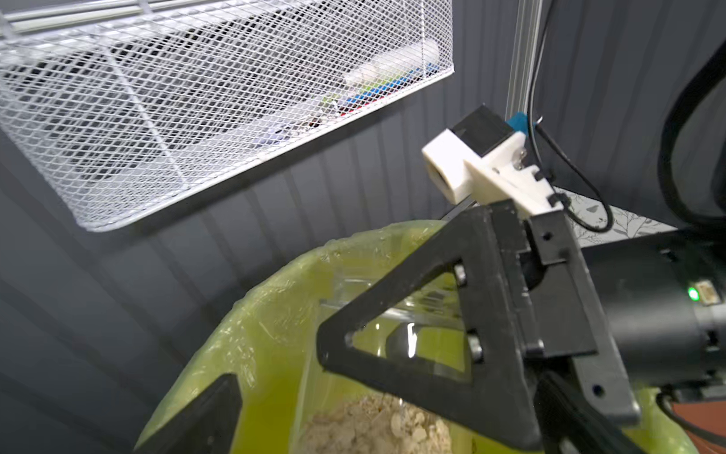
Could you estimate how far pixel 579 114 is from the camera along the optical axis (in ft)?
2.033

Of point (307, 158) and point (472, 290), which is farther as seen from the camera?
point (307, 158)

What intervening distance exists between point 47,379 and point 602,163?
962 mm

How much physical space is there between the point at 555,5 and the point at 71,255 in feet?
2.767

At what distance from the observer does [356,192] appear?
0.517m

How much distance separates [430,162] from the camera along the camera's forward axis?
0.516ft

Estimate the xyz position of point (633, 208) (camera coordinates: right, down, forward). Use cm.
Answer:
(60.6, -3.8, 62.2)

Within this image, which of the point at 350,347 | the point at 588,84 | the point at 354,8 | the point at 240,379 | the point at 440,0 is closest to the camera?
the point at 350,347

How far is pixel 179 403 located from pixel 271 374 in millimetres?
63

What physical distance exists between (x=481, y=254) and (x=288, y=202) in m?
0.382

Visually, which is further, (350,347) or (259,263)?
(259,263)

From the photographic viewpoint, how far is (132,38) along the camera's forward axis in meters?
0.257

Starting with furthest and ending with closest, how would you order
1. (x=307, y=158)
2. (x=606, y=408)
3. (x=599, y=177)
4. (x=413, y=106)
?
(x=599, y=177), (x=413, y=106), (x=307, y=158), (x=606, y=408)

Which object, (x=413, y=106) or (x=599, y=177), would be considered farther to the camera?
(x=599, y=177)

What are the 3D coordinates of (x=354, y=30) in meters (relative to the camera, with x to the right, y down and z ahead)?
(-0.008, -0.219, 0.351)

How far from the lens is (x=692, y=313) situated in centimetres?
9.3

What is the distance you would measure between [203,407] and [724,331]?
159 mm

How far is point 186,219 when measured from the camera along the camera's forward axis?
0.372 meters

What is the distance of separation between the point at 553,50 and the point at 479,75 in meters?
0.178

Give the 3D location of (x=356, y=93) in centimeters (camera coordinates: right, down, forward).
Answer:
(-0.5, -13.6, 32.4)

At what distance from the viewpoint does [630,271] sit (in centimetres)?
10.5

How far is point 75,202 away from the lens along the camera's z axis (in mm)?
211

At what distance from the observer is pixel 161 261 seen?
0.374 meters
